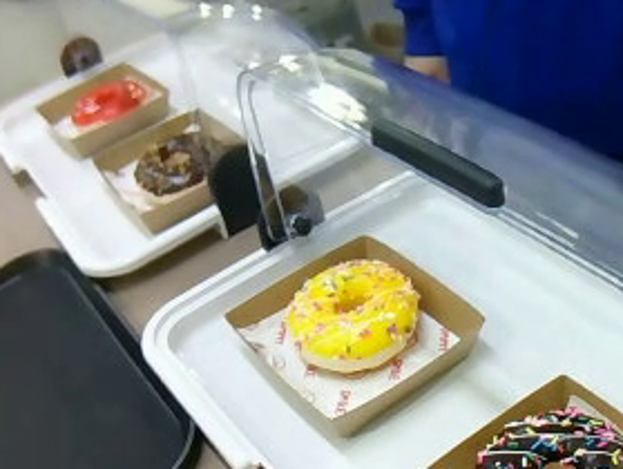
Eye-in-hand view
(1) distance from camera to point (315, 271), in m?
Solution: ~0.613 m.
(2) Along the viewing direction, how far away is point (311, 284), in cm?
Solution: ~58.3 cm.
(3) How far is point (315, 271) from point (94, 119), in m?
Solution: ~0.414 m.
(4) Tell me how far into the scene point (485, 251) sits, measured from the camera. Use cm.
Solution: ~62.6 cm.
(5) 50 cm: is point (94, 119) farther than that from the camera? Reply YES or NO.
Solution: YES.
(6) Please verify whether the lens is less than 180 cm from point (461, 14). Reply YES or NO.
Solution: YES.
